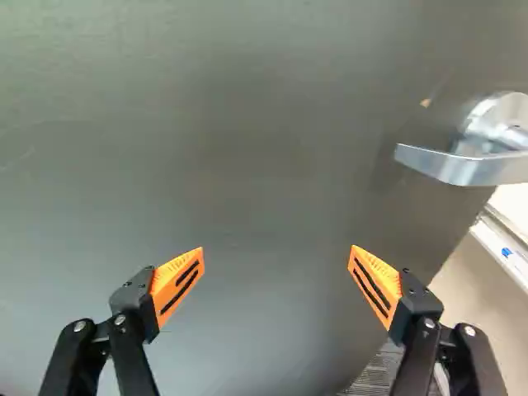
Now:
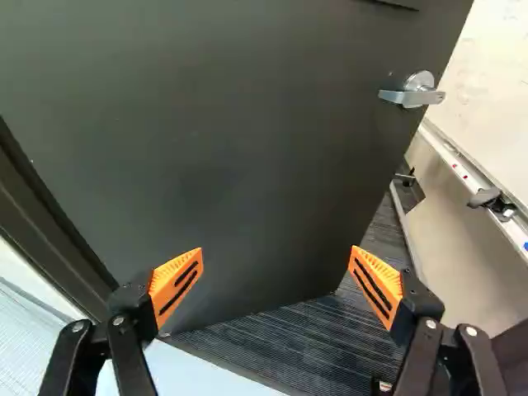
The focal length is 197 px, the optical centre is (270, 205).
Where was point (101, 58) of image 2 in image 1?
out of view
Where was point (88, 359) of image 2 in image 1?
on the gripper
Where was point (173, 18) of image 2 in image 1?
out of view
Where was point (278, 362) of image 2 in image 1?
out of view
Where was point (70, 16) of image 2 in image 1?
out of view
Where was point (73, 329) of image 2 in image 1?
on the gripper
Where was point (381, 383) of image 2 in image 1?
out of view
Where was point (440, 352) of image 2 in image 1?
on the gripper
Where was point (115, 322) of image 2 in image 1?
on the gripper
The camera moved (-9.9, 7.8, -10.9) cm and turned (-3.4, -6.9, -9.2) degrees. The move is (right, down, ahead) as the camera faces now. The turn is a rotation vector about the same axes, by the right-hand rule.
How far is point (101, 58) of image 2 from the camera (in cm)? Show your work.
In image 1: out of view, so can't triangulate
Depth by eye ≈ 30.1 cm
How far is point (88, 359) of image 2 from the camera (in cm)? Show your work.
In image 1: it moves with the camera, so can't triangulate
Depth by eye ≈ 9.7 cm
